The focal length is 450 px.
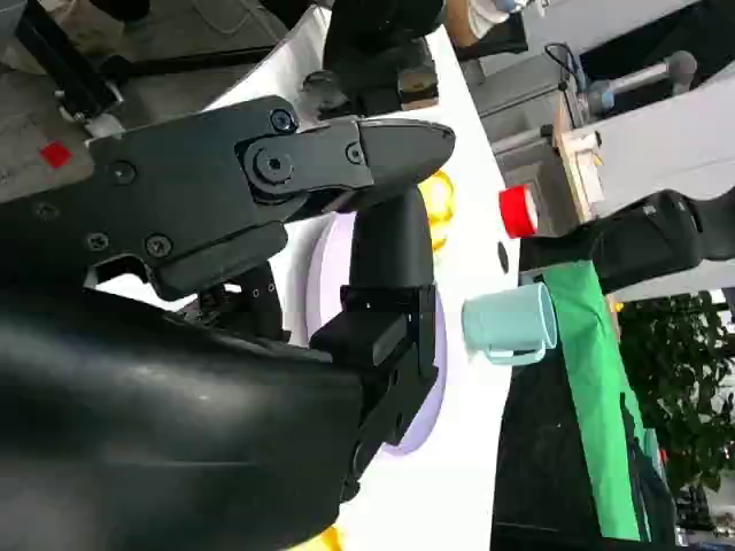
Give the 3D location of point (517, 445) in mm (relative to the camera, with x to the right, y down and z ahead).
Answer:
(287, 321, 862)

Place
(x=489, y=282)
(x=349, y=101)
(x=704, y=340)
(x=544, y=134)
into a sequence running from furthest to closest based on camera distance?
(x=704, y=340) → (x=544, y=134) → (x=489, y=282) → (x=349, y=101)

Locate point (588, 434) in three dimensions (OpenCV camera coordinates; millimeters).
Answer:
(413, 291, 836)

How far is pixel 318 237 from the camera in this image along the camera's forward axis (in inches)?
12.83

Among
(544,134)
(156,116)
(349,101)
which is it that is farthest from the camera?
(544,134)

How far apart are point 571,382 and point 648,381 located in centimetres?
359.6

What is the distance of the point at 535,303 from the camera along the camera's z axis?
1.651 feet

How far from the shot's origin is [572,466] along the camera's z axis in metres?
0.805

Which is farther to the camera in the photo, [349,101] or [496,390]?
[496,390]

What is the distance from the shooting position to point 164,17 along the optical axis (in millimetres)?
1231

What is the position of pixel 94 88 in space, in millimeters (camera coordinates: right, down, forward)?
(-553, -387, 902)

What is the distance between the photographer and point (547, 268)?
120.3cm

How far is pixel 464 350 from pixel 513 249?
370 millimetres

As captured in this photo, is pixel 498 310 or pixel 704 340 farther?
pixel 704 340

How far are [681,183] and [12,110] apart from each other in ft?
7.533

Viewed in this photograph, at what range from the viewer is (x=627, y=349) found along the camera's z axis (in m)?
4.034

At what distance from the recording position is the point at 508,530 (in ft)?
2.581

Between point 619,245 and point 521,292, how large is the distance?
101.8cm

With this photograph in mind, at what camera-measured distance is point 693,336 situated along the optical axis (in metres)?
3.804

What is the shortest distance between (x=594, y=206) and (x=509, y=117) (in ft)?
1.845

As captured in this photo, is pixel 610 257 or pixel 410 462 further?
pixel 610 257

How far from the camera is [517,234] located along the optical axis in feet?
2.697

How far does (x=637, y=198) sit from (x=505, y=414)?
61.98 inches
